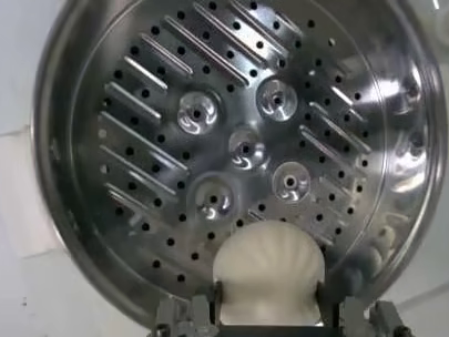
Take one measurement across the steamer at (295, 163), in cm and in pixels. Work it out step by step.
Actual span ≈ 29.5 cm
Opposite edges: (38, 163), (442, 163)
Span in the image = 442 - 38 = 404 px
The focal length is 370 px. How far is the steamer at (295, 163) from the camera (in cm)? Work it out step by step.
Distance = focal length × actual span / span in the image = 370 × 29.5 / 404 = 27.0 cm
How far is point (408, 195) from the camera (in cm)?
31.8
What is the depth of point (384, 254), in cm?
31.4
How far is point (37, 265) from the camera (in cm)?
42.6
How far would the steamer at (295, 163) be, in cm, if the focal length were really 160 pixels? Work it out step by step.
Distance = focal length × actual span / span in the image = 160 × 29.5 / 404 = 11.7 cm
